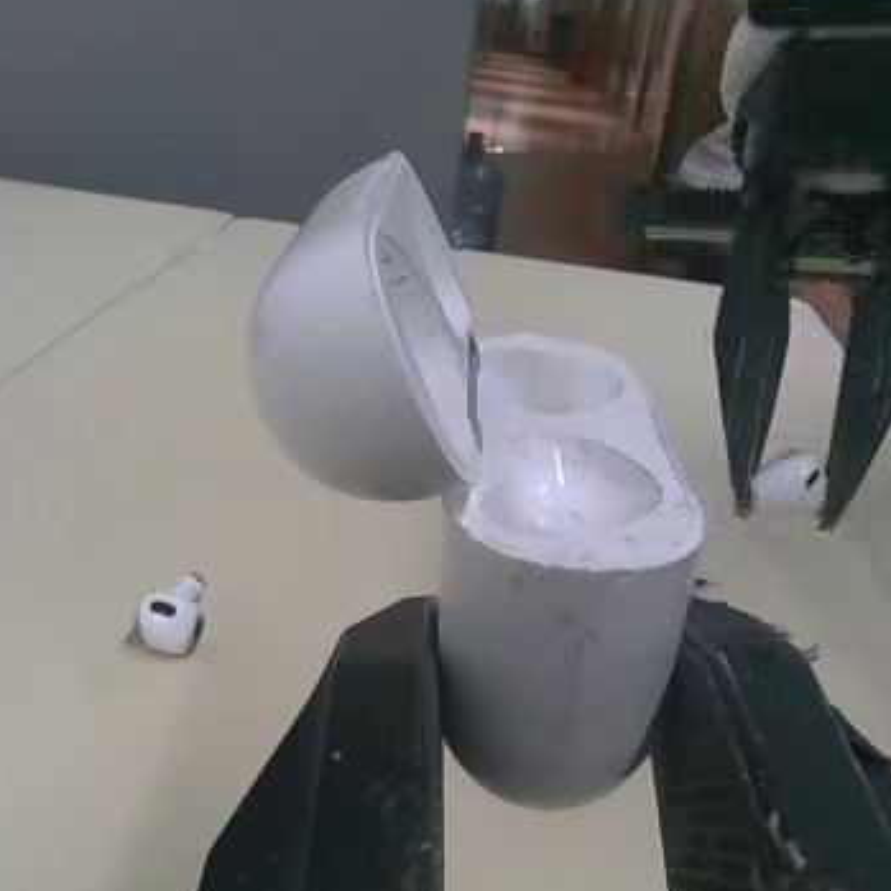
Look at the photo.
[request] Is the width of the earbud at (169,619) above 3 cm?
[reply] No
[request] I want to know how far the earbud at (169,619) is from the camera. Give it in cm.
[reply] 25.5 cm
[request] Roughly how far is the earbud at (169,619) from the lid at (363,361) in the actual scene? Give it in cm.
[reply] 19.9 cm
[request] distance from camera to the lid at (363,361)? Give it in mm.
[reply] 70 mm
